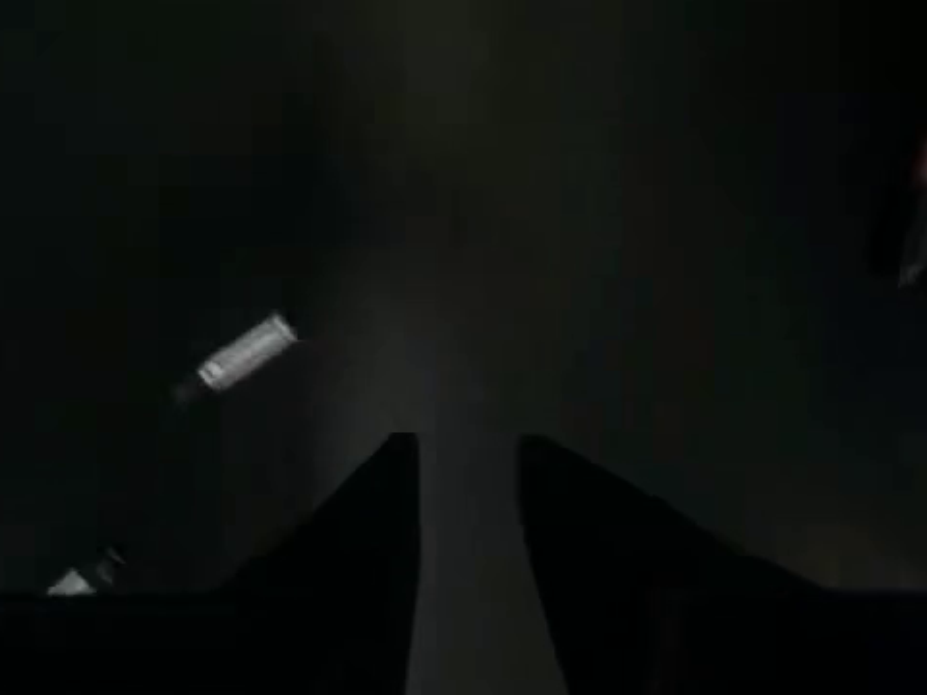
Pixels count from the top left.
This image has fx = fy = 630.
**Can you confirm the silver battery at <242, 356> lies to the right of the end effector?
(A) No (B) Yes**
A

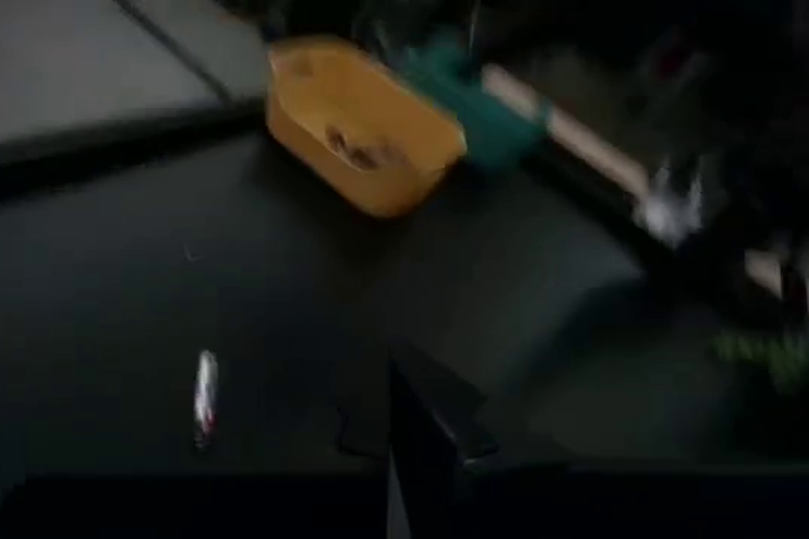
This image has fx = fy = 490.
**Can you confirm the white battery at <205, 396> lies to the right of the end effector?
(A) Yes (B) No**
B

